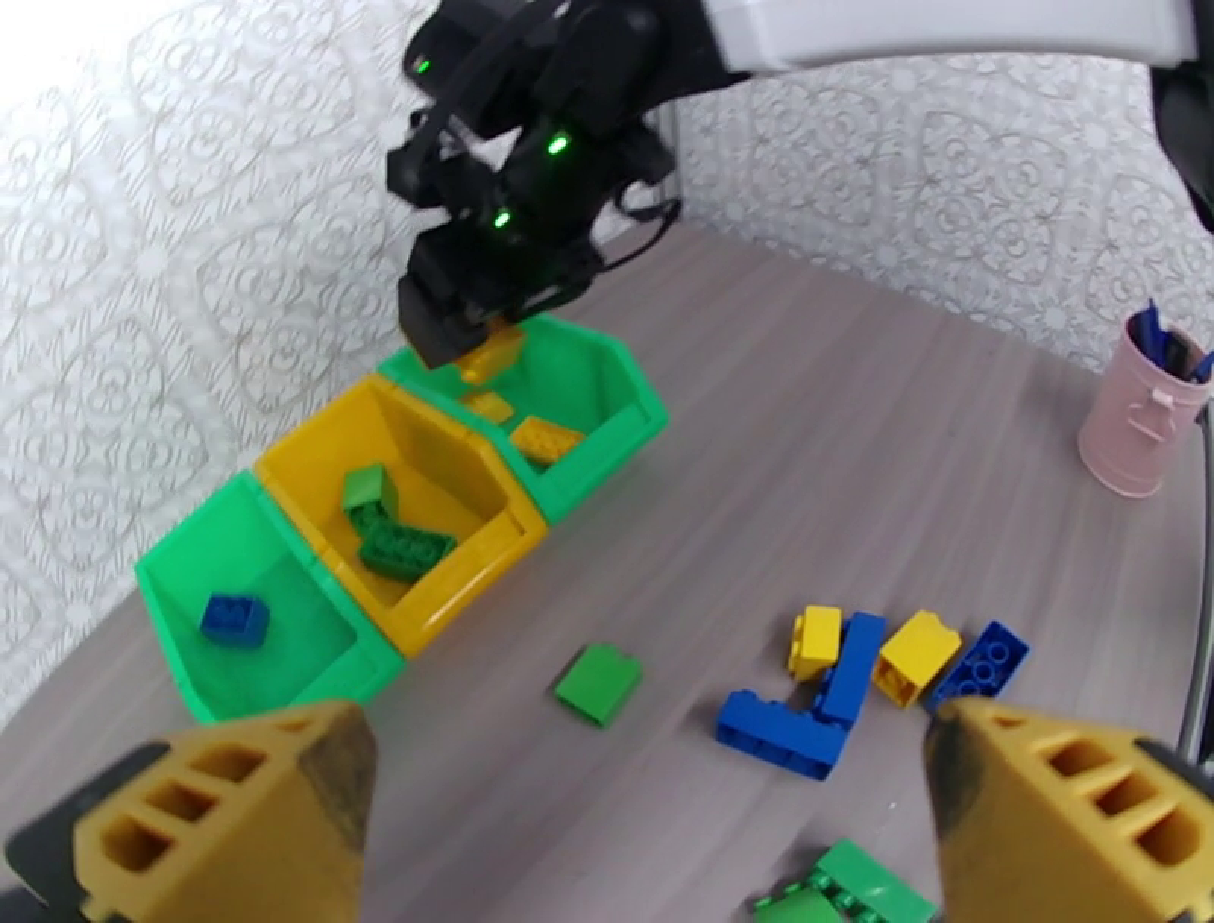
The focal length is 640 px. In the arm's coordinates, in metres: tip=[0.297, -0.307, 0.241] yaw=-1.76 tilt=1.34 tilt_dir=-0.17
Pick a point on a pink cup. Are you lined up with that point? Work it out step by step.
Pink cup: at (1135, 427)
Spot straight below the gripper: (676, 902)
Error right in the picture ~ 0.351 m
Error up in the picture ~ 0.228 m
Picture right, in the arm's axes = (cos(yaw), sin(yaw)) = (cos(-1.76), sin(-1.76)) = (-0.188, -0.982)
Picture up, in the arm's axes = (-sin(yaw), cos(yaw)) = (0.982, -0.188)
Move = error right * picture right + error up * picture up = 0.351 * (-0.188, -0.982) + 0.228 * (0.982, -0.188) = (0.158, -0.388) m
Goal = tip + move = (0.297, -0.307) + (0.158, -0.388) = (0.455, -0.695) m
Length of the move = sqrt(0.158**2 + (-0.388)**2) = 0.419 m
Lined up (within 0.02 m)? 0.419 >= 0.02, so no
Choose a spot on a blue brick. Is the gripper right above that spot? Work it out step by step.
Blue brick: at (996, 655)
Spot straight below the gripper: (676, 902)
Error right in the picture ~ 0.189 m
Error up in the picture ~ 0.109 m
Picture right, in the arm's axes = (cos(yaw), sin(yaw)) = (cos(-1.76), sin(-1.76)) = (-0.188, -0.982)
Picture up, in the arm's axes = (-sin(yaw), cos(yaw)) = (0.982, -0.188)
Move = error right * picture right + error up * picture up = 0.189 * (-0.188, -0.982) + 0.109 * (0.982, -0.188) = (0.072, -0.206) m
Goal = tip + move = (0.297, -0.307) + (0.072, -0.206) = (0.369, -0.513) m
Length of the move = sqrt(0.072**2 + (-0.206)**2) = 0.218 m
Lined up (within 0.02 m)? 0.218 >= 0.02, so no
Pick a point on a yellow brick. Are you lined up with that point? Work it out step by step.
Yellow brick: at (920, 648)
Spot straight below the gripper: (676, 902)
Error right in the picture ~ 0.135 m
Error up in the picture ~ 0.114 m
Picture right, in the arm's axes = (cos(yaw), sin(yaw)) = (cos(-1.76), sin(-1.76)) = (-0.188, -0.982)
Picture up, in the arm's axes = (-sin(yaw), cos(yaw)) = (0.982, -0.188)
Move = error right * picture right + error up * picture up = 0.135 * (-0.188, -0.982) + 0.114 * (0.982, -0.188) = (0.087, -0.154) m
Goal = tip + move = (0.297, -0.307) + (0.087, -0.154) = (0.384, -0.461) m
Length of the move = sqrt(0.087**2 + (-0.154)**2) = 0.177 m
Lined up (within 0.02 m)? 0.177 >= 0.02, so no
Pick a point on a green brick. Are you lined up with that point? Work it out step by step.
Green brick: at (600, 680)
Spot straight below the gripper: (676, 902)
Error right in the picture ~ -0.037 m
Error up in the picture ~ 0.124 m
Picture right, in the arm's axes = (cos(yaw), sin(yaw)) = (cos(-1.76), sin(-1.76)) = (-0.188, -0.982)
Picture up, in the arm's axes = (-sin(yaw), cos(yaw)) = (0.982, -0.188)
Move = error right * picture right + error up * picture up = -0.037 * (-0.188, -0.982) + 0.124 * (0.982, -0.188) = (0.129, 0.013) m
Goal = tip + move = (0.297, -0.307) + (0.129, 0.013) = (0.426, -0.294) m
Length of the move = sqrt(0.129**2 + 0.013**2) = 0.130 m
Lined up (within 0.02 m)? 0.130 >= 0.02, so no
